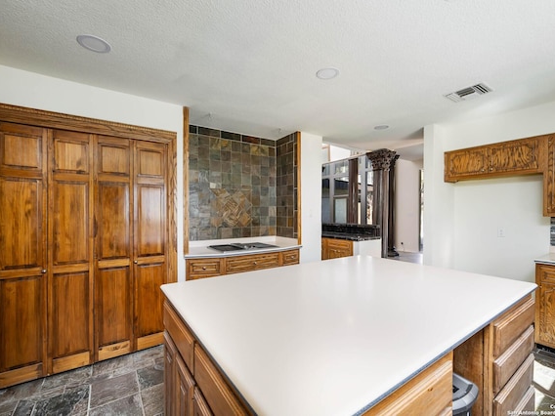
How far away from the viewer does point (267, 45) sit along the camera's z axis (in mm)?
1795

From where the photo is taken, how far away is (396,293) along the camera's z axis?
133 centimetres

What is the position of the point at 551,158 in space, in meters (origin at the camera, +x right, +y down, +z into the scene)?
(2.76, -0.50, 2.69)

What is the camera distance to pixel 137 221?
2.59 meters

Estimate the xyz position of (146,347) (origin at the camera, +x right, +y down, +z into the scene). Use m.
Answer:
(-1.28, 1.36, 2.61)

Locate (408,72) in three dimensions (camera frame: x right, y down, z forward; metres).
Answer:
(1.06, -1.09, 2.15)

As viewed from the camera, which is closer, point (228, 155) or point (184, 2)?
point (184, 2)

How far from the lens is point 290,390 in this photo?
24.3 inches

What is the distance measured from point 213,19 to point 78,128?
160 centimetres

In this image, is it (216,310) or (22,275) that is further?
(22,275)

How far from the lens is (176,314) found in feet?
4.14

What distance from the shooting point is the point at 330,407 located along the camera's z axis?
0.56 metres

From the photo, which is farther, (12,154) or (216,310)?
(12,154)

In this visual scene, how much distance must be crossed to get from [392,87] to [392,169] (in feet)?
14.8

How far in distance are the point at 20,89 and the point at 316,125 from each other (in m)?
2.90

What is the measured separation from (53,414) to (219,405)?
1858mm

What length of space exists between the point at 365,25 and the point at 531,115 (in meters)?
2.52

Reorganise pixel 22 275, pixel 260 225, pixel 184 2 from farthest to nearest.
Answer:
pixel 260 225 > pixel 22 275 > pixel 184 2

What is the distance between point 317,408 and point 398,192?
7510mm

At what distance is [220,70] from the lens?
2127 millimetres

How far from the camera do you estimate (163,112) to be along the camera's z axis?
275cm

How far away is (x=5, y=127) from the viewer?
2.06m

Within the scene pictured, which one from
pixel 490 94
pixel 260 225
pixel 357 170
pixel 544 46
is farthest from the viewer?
pixel 357 170
